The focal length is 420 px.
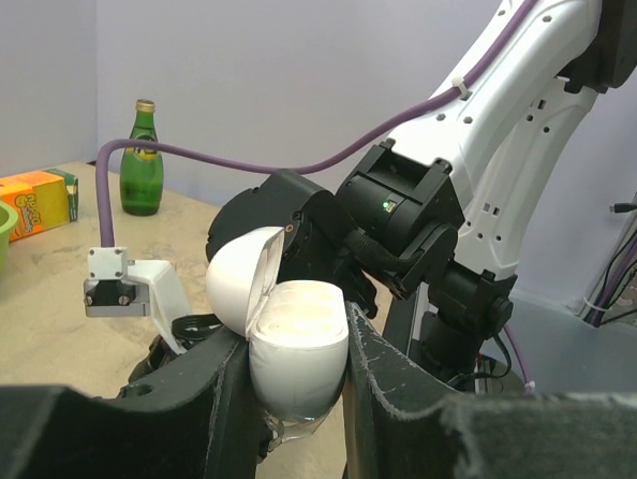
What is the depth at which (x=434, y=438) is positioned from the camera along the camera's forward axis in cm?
3.6

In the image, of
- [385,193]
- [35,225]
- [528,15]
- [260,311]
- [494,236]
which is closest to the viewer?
[260,311]

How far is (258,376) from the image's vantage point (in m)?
0.10

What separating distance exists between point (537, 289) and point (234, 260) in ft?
2.49

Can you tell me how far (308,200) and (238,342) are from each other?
0.11 metres

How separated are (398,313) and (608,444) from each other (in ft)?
1.96

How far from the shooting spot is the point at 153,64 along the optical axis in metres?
0.81

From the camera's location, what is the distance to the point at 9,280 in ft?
1.61

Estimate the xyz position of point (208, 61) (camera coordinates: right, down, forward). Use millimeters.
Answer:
(-203, -328, 779)

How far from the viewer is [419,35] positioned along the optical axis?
65.8 cm

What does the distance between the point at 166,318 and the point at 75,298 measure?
0.30 metres

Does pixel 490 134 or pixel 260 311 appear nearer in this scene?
pixel 260 311

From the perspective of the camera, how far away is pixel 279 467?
0.35 meters

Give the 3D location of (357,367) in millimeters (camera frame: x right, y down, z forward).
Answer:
(8, 27, 88)

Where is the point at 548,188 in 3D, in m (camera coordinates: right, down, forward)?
(0.378, -0.084, 0.675)

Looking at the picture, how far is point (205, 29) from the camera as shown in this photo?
2.495ft

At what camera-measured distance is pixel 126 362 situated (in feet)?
1.37

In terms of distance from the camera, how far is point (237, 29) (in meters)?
0.74

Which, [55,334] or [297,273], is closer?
[297,273]

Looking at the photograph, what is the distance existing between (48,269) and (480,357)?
1.850 ft

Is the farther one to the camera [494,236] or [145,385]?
[494,236]

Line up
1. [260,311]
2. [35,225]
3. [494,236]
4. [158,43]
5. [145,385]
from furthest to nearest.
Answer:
[158,43], [35,225], [494,236], [260,311], [145,385]
